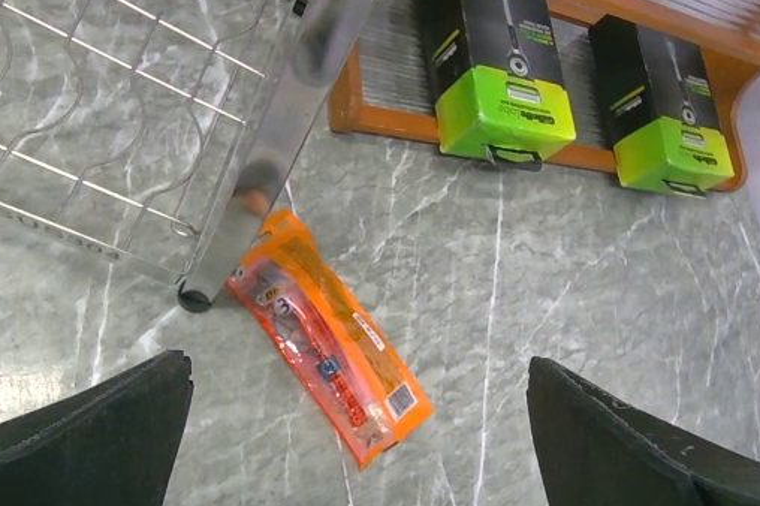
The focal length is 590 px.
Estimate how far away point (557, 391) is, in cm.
12.4
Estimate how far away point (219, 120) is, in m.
0.421
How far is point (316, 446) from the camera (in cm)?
39.5
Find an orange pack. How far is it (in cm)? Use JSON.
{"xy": [311, 316], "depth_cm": 39.3}
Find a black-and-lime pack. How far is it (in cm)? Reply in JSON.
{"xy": [504, 111], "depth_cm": 44.2}
